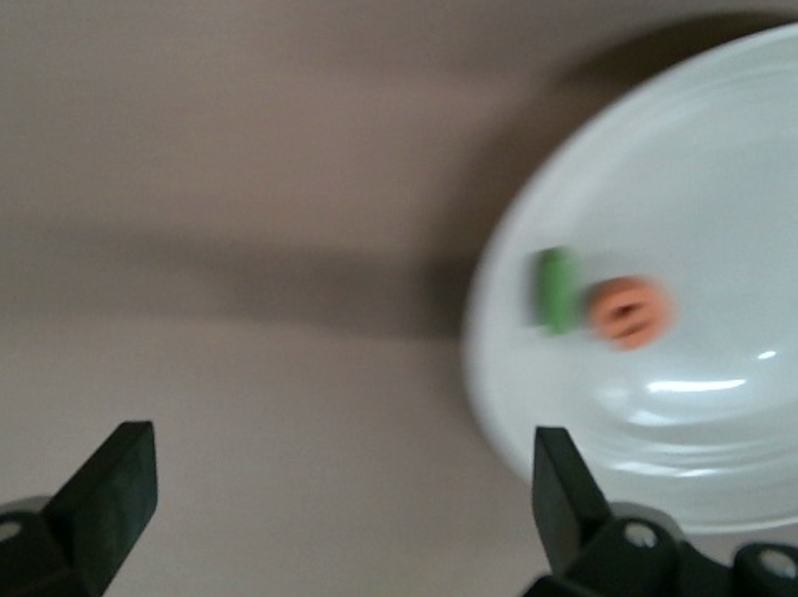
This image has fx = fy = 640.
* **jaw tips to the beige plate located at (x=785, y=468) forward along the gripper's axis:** 3.2in
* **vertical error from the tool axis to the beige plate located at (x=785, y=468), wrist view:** down: 2.2in
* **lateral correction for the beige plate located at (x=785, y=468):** right: 6.6in
